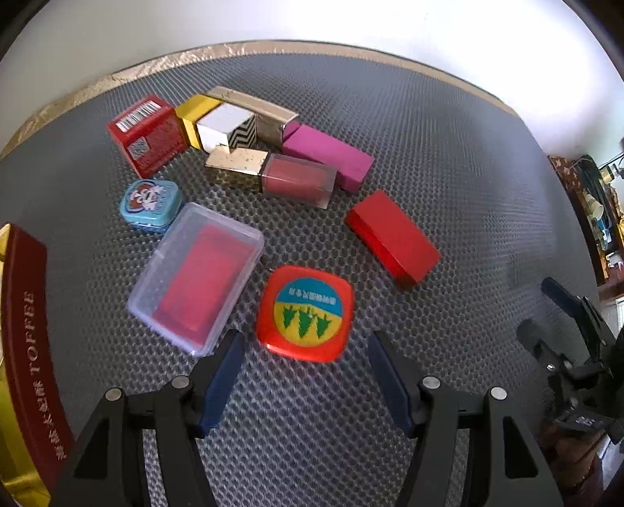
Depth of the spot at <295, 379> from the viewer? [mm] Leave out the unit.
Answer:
129
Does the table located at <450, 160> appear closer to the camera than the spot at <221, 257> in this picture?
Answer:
no
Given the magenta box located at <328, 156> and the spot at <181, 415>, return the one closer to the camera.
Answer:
spot at <181, 415>
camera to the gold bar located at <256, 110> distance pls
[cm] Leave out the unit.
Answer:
16.7
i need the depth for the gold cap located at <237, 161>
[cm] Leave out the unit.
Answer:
15.5
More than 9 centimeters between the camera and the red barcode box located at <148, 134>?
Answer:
yes
